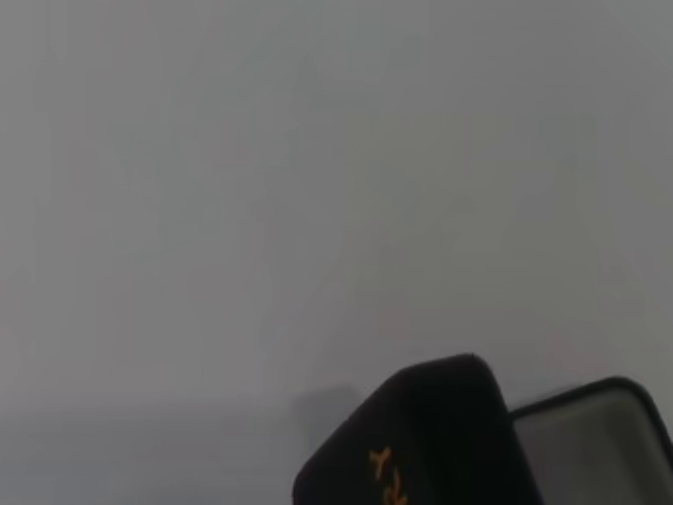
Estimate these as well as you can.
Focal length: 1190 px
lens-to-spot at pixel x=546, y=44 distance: 34.1 cm
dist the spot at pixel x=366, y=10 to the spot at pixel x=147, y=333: 11.5 cm
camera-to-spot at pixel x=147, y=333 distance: 31.2 cm
